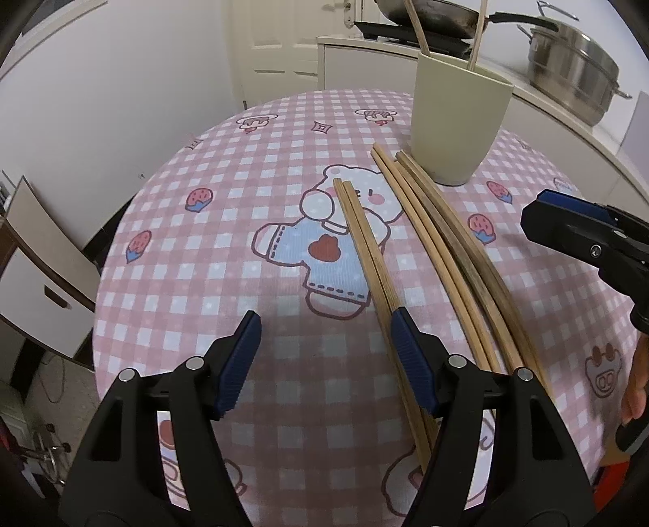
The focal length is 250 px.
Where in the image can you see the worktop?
[170,251]

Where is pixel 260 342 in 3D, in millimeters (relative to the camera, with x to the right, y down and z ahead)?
(-35, 48, 123)

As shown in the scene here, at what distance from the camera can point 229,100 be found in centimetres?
134.4

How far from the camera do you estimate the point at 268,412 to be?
10.1 centimetres

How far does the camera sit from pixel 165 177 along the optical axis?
8.36 inches

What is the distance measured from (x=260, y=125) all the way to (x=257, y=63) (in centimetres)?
126.7

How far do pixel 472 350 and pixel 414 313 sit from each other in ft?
0.14

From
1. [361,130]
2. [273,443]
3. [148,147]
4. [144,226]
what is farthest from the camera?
[148,147]

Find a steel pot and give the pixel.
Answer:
[575, 77]

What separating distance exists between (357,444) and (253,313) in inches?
3.19

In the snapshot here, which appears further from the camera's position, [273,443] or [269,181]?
[269,181]

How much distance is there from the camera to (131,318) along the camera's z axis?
0.415 feet

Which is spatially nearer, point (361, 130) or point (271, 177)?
point (271, 177)

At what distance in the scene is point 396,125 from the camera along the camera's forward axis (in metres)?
0.26

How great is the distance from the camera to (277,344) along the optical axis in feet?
0.40

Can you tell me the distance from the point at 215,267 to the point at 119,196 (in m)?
1.45

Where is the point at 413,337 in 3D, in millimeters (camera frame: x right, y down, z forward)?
(34, 35, 91)

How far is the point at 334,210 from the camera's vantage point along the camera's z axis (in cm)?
17.6

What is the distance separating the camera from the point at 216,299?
0.14 meters
